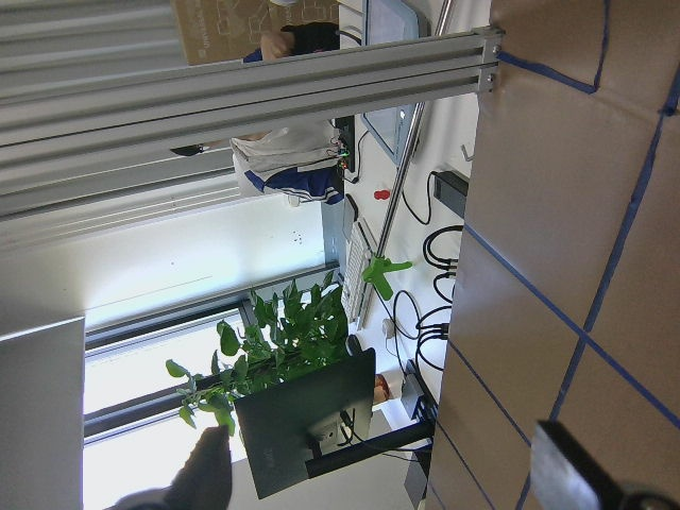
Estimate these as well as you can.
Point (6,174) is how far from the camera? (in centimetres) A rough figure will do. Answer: Maybe 43 cm.
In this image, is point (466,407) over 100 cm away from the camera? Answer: nope
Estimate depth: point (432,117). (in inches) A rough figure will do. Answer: 34 in from the camera.
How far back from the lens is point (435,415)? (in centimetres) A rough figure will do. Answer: Roughly 118 cm.
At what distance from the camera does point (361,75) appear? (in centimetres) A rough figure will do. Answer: Roughly 50 cm from the viewpoint.
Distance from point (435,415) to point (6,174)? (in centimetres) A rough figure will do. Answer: About 101 cm apart.
